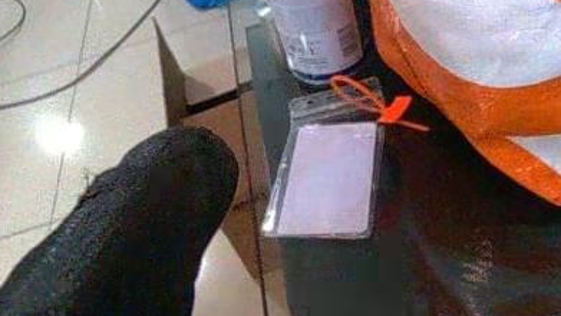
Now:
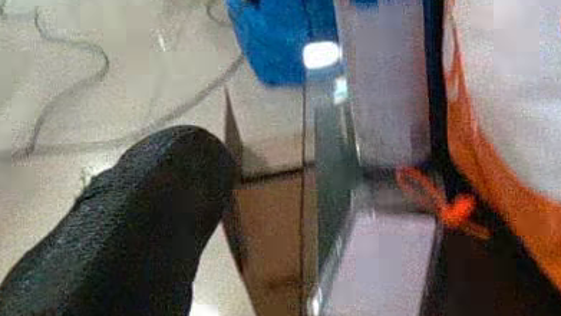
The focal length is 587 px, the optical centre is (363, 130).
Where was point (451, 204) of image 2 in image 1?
[387, 103]
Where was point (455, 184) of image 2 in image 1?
[389, 82]
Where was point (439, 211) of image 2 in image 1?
[377, 111]
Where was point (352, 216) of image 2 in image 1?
[293, 128]
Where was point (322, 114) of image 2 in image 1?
[252, 32]
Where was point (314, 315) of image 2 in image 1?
[271, 230]
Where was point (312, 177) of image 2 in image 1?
[251, 97]
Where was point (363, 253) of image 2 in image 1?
[310, 164]
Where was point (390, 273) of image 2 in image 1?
[339, 179]
